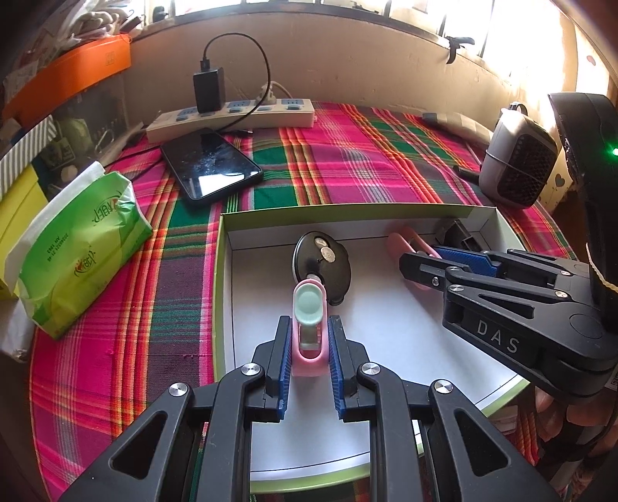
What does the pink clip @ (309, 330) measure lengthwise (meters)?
0.050 metres
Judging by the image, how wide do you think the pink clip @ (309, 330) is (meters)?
0.017 metres
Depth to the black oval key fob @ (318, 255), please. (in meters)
0.138 metres
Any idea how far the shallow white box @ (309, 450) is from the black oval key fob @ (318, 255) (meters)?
0.109 metres
